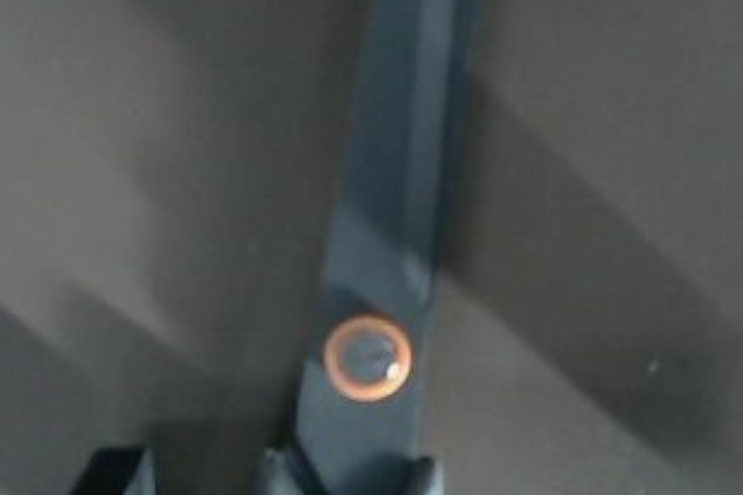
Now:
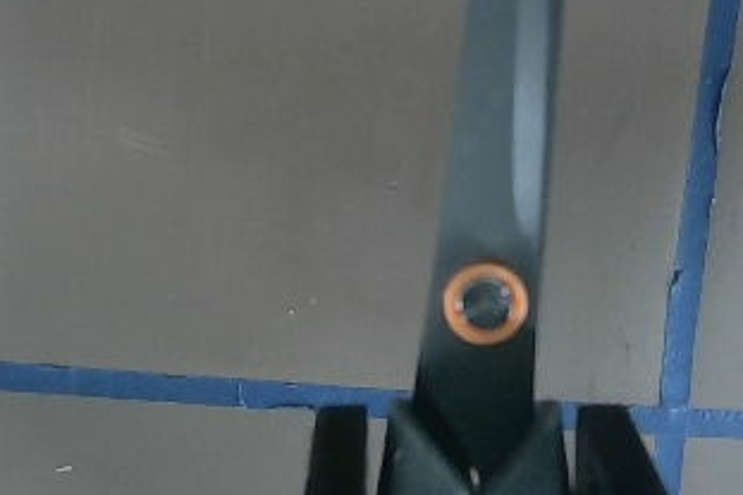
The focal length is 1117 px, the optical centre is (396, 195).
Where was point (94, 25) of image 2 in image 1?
out of view
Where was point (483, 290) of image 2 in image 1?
moved
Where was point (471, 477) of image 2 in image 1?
moved
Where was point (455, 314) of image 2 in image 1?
moved
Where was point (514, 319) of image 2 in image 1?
moved
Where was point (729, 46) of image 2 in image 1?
out of view
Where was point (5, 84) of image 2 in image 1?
out of view
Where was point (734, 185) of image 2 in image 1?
out of view
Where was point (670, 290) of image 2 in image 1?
out of view
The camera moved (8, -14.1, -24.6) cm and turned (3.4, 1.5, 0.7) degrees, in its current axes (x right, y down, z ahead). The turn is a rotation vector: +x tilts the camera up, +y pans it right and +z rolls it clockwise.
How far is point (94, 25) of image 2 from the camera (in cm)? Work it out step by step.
In image 1: out of view, so can't triangulate
Estimated depth ≈ 35.3 cm
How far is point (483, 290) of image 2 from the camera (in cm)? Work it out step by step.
In image 1: it moved, so can't triangulate
Estimated depth ≈ 13.9 cm
